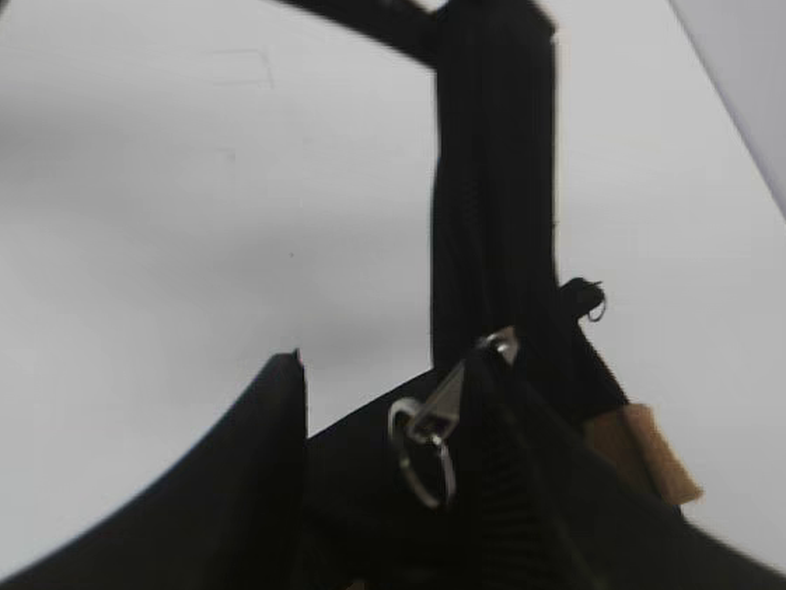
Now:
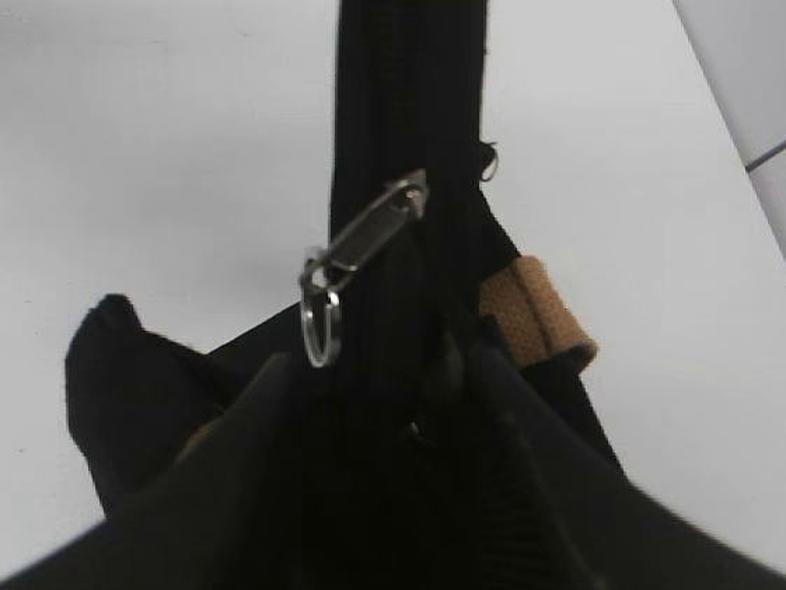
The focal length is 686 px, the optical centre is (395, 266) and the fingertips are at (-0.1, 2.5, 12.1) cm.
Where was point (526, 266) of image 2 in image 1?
[634, 415]
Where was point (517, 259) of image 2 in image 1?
[625, 407]
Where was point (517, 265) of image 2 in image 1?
[625, 413]
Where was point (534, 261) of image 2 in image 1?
[643, 409]
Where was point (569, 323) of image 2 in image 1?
[680, 477]
